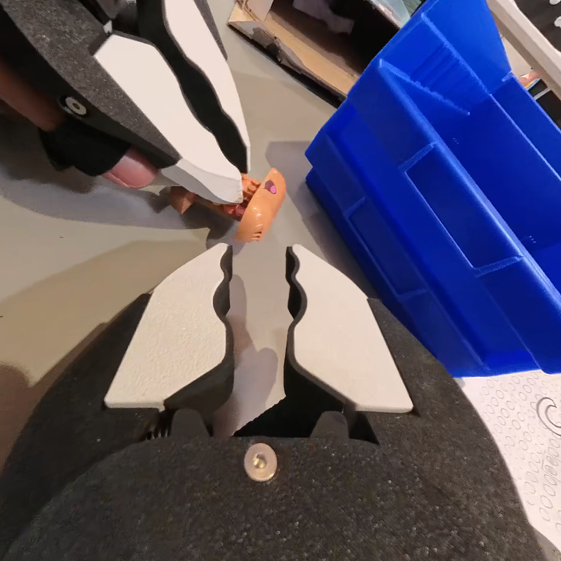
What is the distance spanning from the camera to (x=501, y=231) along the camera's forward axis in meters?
0.159

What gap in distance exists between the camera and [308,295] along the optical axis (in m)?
0.097

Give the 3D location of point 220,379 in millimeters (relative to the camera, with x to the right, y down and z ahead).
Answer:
(-16, 25, 71)

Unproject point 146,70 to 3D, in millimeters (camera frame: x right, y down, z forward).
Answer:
(-49, -76, 94)

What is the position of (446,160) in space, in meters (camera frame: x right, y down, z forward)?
(0.092, -0.069, 0.163)

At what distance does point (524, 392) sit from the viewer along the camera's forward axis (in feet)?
0.805

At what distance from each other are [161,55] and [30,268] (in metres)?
0.108

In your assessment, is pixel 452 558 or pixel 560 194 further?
pixel 560 194

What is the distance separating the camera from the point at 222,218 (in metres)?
0.191

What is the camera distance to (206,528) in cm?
4.4

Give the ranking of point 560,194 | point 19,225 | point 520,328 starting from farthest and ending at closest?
point 560,194 > point 520,328 > point 19,225

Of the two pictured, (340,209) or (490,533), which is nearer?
(490,533)

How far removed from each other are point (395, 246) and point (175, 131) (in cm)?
16.0

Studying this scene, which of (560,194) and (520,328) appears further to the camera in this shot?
(560,194)

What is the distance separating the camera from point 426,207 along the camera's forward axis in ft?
0.571

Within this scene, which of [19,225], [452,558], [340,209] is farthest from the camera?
[340,209]

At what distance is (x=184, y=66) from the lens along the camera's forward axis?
0.116 meters

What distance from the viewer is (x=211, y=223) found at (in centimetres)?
18.5

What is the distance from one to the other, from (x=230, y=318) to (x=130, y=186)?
0.088 meters

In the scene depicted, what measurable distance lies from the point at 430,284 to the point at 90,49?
211mm

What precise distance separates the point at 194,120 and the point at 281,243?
0.365ft

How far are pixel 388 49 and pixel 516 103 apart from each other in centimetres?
28.8

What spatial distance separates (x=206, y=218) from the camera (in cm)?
18.4
